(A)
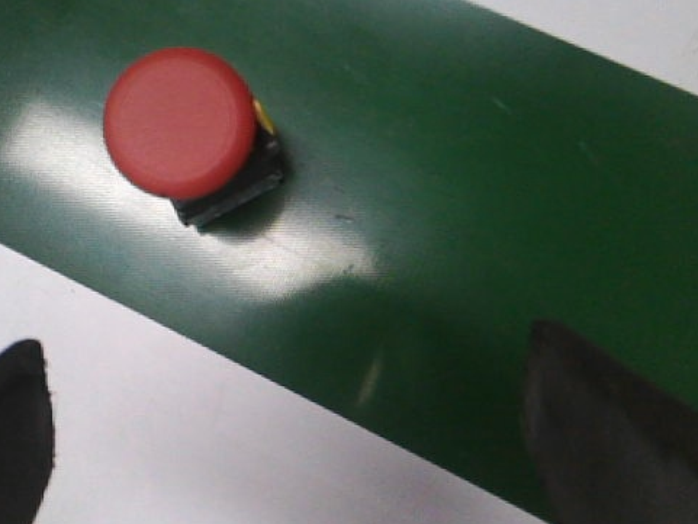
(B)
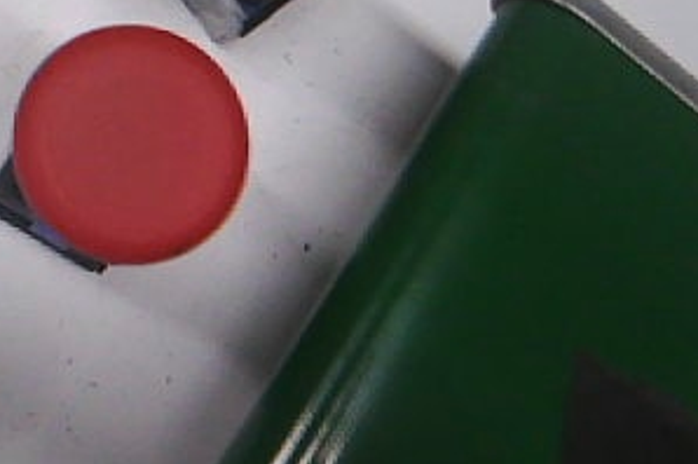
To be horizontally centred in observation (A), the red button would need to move right.
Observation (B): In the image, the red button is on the left.
